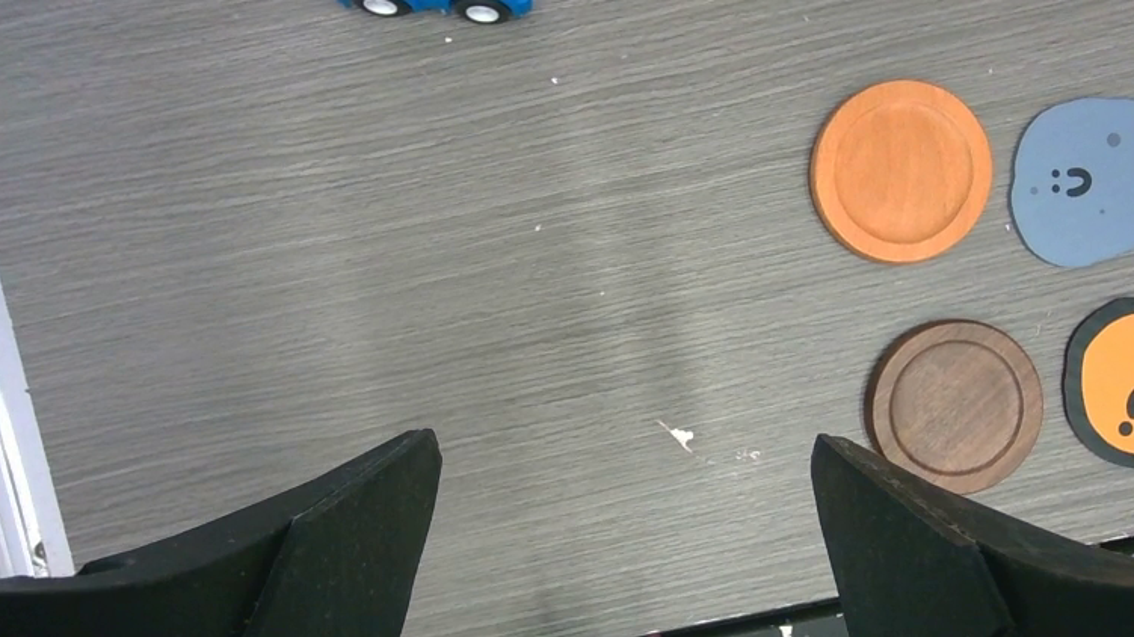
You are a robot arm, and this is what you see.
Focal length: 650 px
Q: Judging by the image, how wide do you think the plain round orange wooden coaster at column 900, row 166 is?
A: 3.6 inches
Q: Any idea how far the blue coaster at column 1090, row 192 is from the dark round wood coaster at column 953, row 396?
A: 4.9 inches
